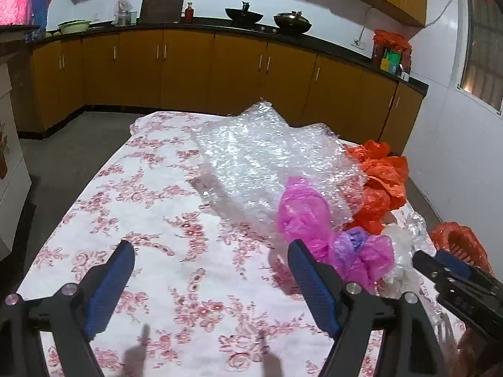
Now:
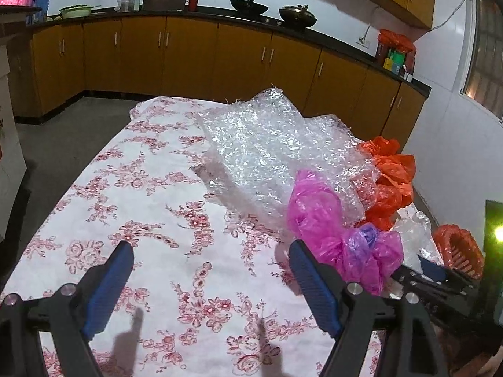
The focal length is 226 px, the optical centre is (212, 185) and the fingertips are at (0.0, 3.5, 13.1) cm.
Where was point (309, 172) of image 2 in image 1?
[299, 177]
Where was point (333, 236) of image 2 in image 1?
[320, 239]
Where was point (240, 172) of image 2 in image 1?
[232, 182]
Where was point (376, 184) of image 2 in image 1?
[364, 188]
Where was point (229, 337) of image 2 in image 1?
[221, 337]
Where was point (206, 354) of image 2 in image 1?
[200, 352]
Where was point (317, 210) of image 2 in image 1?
[305, 213]
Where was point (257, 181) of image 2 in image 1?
[248, 190]
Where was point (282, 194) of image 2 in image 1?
[272, 201]
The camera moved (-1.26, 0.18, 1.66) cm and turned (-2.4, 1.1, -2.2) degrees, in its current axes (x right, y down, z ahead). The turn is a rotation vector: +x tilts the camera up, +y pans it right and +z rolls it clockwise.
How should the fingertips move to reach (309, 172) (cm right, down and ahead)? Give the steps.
In image 1: (299, 177)
Lens distortion: too large to triangulate
Estimated depth ≈ 19.1 cm
Right of the camera ≈ 8.8 cm
Down from the camera ≈ -1.2 cm
From the fingertips = (right, down, depth) - fingertips = (8.8, -1.2, 19.1) - (0.0, 3.5, 13.1) = (8.8, -4.7, 6.0) cm
Between the fingers? no
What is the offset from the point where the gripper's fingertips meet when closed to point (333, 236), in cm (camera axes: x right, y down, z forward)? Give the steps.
In image 1: (320, 239)
Lens distortion: too large to triangulate
Estimated depth ≈ 15.6 cm
Right of the camera ≈ 9.6 cm
Down from the camera ≈ 4.0 cm
From the fingertips = (right, down, depth) - fingertips = (9.6, 4.0, 15.6) - (0.0, 3.5, 13.1) = (9.6, 0.5, 2.5) cm
Between the fingers? no
